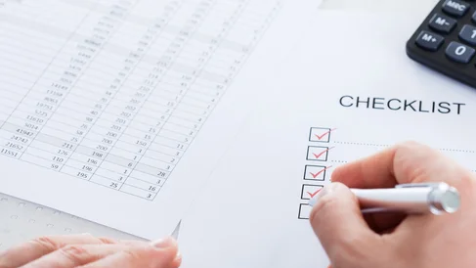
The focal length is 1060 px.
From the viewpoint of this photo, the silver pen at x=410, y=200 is 48.2 centimeters away.
